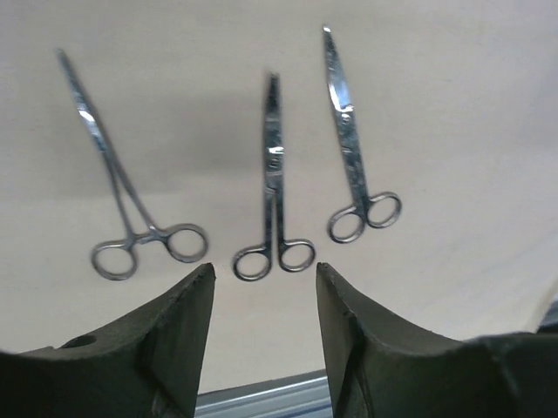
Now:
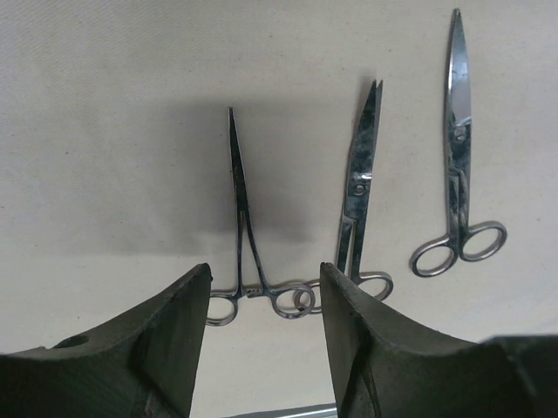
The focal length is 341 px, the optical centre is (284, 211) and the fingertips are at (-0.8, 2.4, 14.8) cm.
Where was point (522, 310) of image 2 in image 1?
[430, 274]
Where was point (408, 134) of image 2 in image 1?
[307, 117]
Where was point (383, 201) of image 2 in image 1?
[296, 172]
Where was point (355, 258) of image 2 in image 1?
[279, 224]
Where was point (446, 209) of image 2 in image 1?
[348, 179]
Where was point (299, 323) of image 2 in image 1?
[240, 291]
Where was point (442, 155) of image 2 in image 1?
[335, 134]
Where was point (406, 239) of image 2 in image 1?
[320, 207]
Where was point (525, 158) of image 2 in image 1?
[400, 137]
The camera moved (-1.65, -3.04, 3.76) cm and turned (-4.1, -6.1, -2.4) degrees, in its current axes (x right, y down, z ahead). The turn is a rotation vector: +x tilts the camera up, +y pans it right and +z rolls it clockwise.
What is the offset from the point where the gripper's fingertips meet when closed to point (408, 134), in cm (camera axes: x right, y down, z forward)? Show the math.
In image 1: (307, 117)
Lens distortion: small
With the camera's turn undone = (307, 117) rotated by (4.1, 6.1, 2.4) degrees = (349, 91)
Shift in x = 349 − 408 = -59 px
Pixels from centre = 349 − 284 = 65 px
Depth = (focal length × move right − pixels from centre × move ahead) ÷ shift = (341 × (-1.65) − 65 × 3.76) ÷ (-59) = (-562.65 − 244.4) ÷ (-59) = -807.05 ÷ (-59) = 13.7 cm
Right of the camera = (x − centre x) × depth ÷ focal length = (408 − 284) × 13.7 ÷ 341 = 5.0 cm
Down from the camera = (y − centre y) × depth ÷ focal length = (134 − 211) × 13.7 ÷ 341 = -3.1 cm
From the fingertips = (right, down, depth) − fingertips = (5.0, -3.1, 13.7) − (-0.8, 2.4, 14.8) = (5.8, -5.5, -1.1) cm
Would closing now pinch that exact spot? no
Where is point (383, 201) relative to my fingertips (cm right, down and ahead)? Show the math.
In image 1: (296, 172)
Lens distortion: small
With the camera's turn undone = (296, 172) rotated by (4.1, 6.1, 2.4) degrees = (335, 148)
Shift in y = 148 − 201 = -53 px
Pixels from centre = 148 − 211 = -63 px
Depth = (focal length × move down − pixels from centre × move ahead) ÷ shift = (341 × (-3.04) − (-63) × 3.76) ÷ (-53) = (-1036.64 − (-236.88)) ÷ (-53) = -799.76 ÷ (-53) = 15.1 cm
Right of the camera = (x − centre x) × depth ÷ focal length = (383 − 284) × 15.1 ÷ 341 = 4.4 cm
Down from the camera = (y − centre y) × depth ÷ focal length = (201 − 211) × 15.1 ÷ 341 = -0.4 cm
From the fingertips = (right, down, depth) − fingertips = (4.4, -0.4, 15.1) − (-0.8, 2.4, 14.8) = (5.2, -2.8, 0.3) cm
Would closing now pinch that exact spot? no
